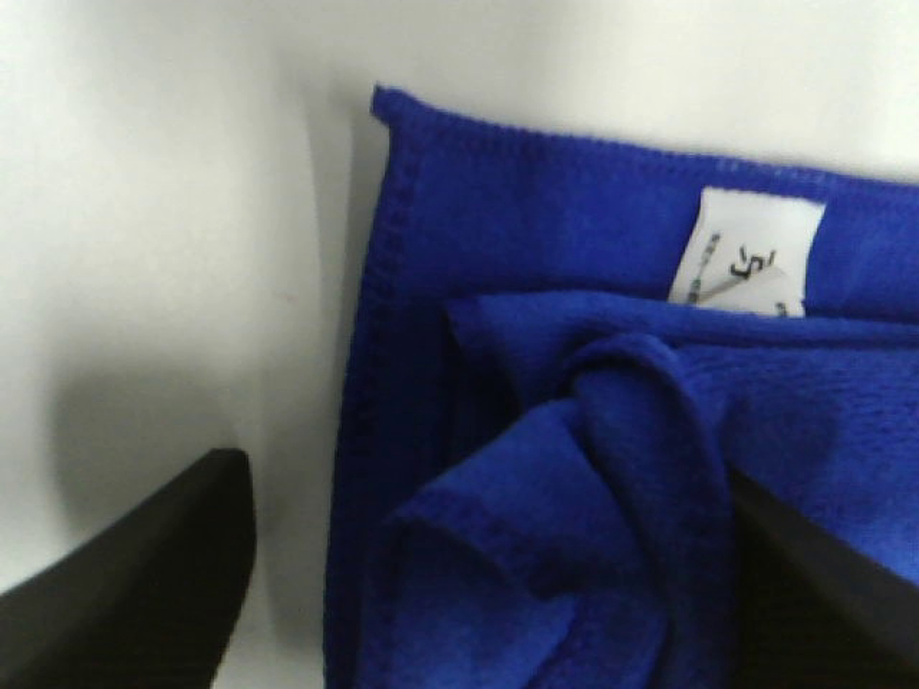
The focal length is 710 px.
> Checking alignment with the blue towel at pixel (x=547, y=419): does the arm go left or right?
Right
